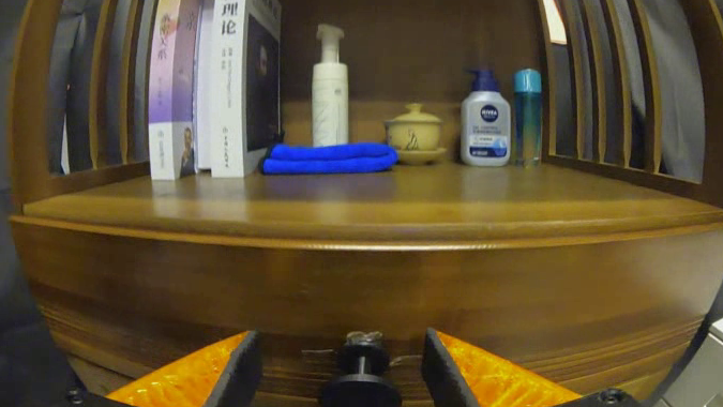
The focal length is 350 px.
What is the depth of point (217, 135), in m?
0.318
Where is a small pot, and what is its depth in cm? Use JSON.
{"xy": [413, 130], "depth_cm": 39.6}
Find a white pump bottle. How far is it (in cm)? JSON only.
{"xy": [328, 71], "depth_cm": 38.2}
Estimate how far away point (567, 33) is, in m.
0.354
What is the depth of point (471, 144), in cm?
40.0
